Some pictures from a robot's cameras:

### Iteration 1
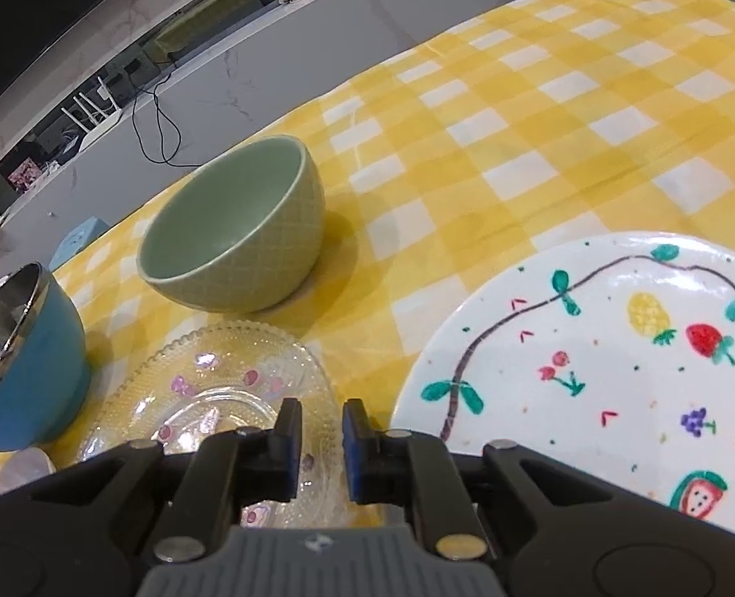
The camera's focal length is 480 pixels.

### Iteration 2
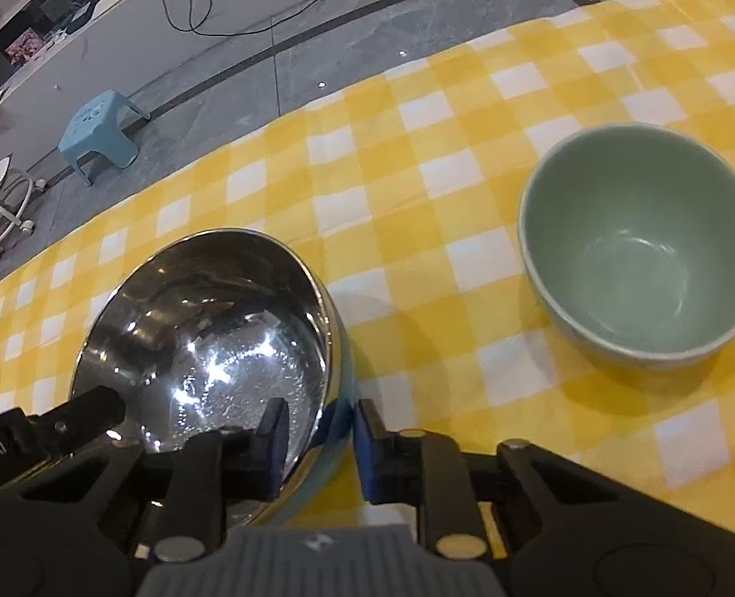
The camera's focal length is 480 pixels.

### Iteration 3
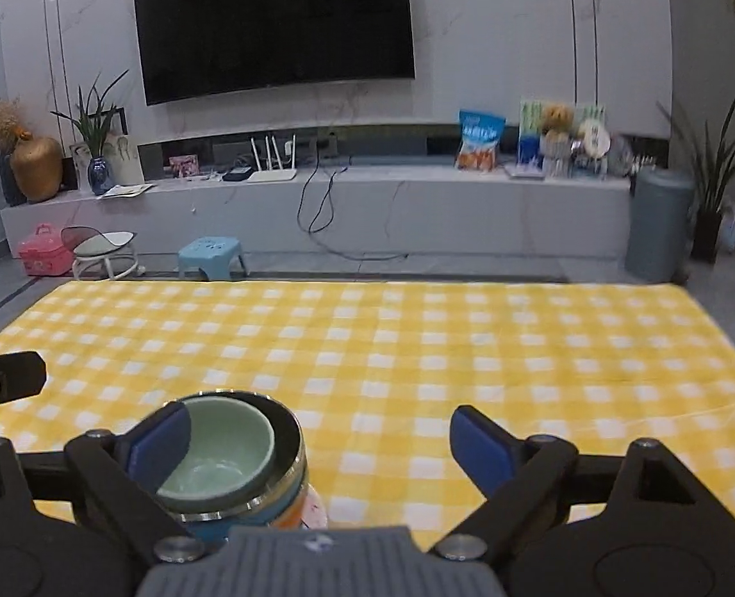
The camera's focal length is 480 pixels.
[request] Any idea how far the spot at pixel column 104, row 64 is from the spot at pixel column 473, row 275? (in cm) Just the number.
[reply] 199.5
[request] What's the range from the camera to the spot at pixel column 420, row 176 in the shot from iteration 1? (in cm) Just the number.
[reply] 25.0
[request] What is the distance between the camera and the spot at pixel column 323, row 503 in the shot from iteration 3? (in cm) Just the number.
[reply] 38.6
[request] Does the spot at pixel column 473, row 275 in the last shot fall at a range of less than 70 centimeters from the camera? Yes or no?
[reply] No
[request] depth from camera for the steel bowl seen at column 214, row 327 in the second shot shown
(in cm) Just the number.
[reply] 19.0
